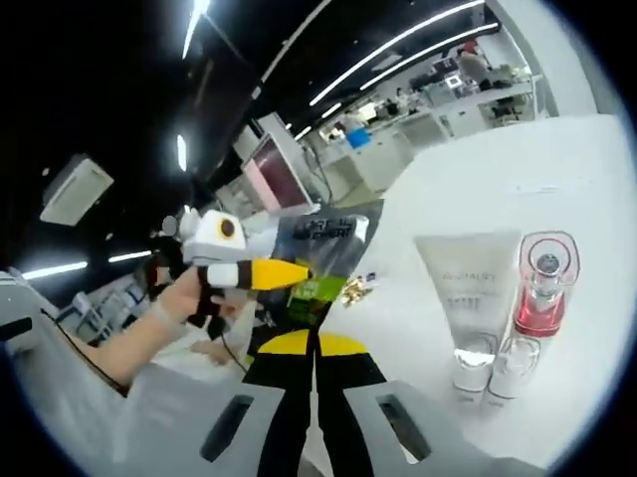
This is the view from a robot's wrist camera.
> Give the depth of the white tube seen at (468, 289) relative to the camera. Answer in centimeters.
Roughly 9.2 centimeters.
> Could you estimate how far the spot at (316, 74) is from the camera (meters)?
Roughly 3.421 meters.
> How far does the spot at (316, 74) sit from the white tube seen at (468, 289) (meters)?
Roughly 4.833 meters.
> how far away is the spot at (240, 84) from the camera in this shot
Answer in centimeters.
Roughly 34.0 centimeters.
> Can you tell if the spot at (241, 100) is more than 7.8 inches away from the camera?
Yes.
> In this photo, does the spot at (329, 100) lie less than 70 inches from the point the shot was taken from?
No.
